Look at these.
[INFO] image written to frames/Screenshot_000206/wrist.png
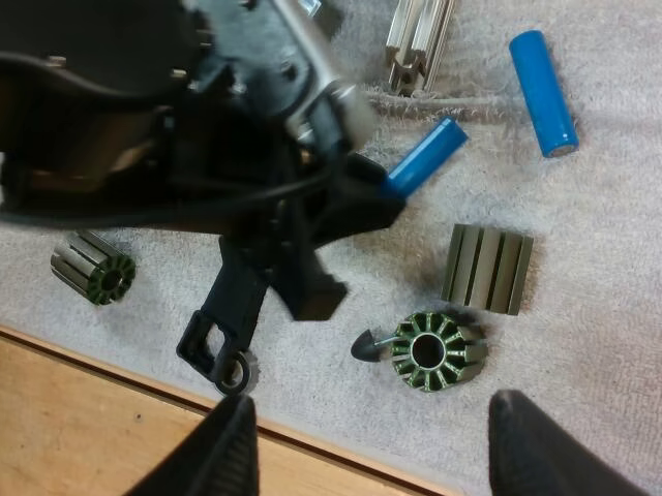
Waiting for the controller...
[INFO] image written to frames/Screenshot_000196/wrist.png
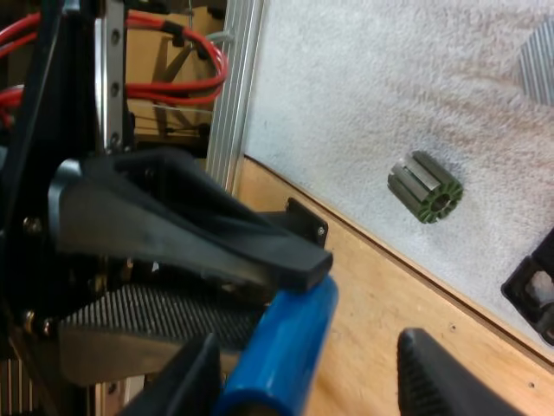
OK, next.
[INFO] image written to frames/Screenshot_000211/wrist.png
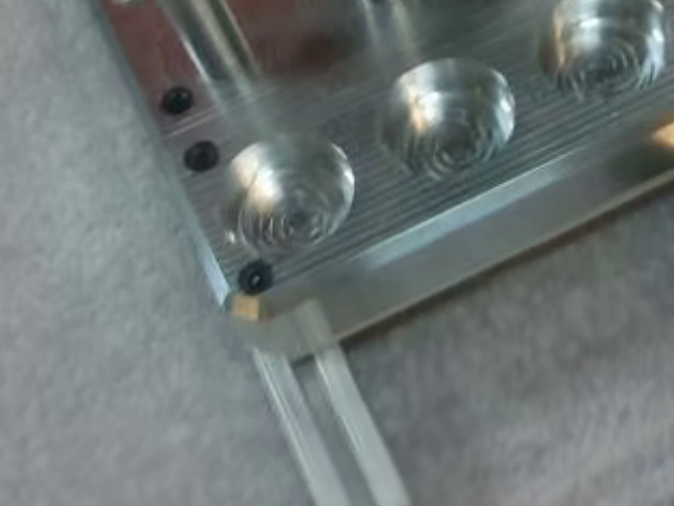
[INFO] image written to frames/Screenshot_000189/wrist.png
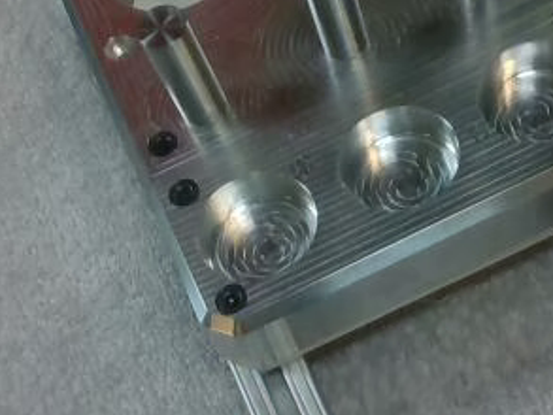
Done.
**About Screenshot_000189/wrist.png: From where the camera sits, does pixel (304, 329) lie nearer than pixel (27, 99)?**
Yep.

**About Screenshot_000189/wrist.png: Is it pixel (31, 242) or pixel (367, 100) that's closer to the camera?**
Pixel (367, 100).

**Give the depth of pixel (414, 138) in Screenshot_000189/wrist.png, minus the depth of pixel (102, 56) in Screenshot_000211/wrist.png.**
-108 millimetres.

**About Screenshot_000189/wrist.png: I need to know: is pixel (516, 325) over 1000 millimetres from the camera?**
Nope.

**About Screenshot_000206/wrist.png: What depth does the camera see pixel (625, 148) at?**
313 millimetres.

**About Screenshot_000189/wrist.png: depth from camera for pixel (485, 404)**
388 millimetres.

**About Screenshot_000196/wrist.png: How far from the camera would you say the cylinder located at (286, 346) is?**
117 millimetres.

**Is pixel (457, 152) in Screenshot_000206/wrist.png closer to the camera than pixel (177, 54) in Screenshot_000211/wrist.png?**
Yep.

